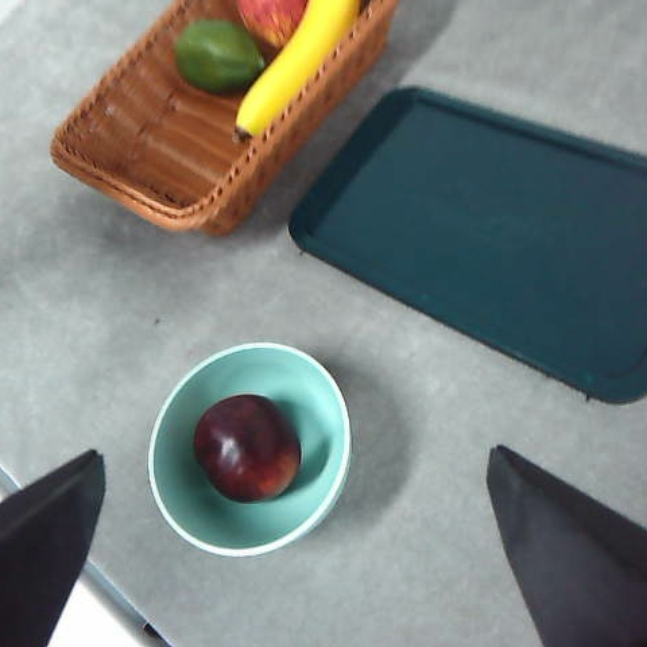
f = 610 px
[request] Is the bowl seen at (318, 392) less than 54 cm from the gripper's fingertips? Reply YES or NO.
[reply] YES.
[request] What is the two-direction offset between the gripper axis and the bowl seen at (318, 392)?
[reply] Right by 1.3 cm and down by 10.4 cm.
